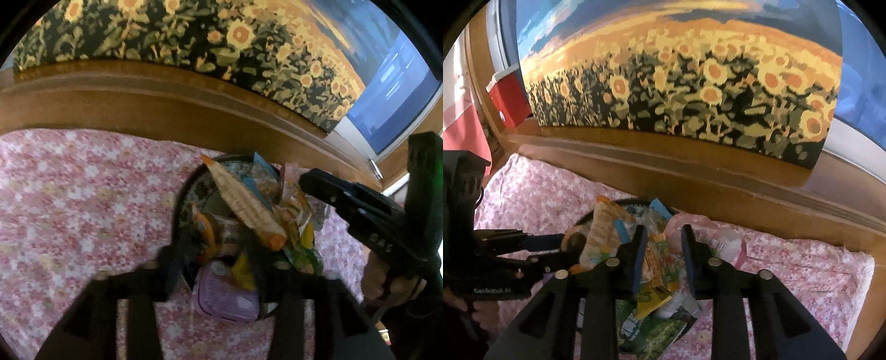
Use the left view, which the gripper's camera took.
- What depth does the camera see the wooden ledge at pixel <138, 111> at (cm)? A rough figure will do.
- 13 cm
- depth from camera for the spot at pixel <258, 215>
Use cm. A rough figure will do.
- 14 cm
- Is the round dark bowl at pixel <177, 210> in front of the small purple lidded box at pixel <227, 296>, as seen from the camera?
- No
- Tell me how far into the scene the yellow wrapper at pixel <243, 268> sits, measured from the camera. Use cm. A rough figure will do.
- 12 cm
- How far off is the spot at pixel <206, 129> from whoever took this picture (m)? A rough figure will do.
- 0.16 m
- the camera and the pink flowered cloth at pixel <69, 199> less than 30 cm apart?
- Yes
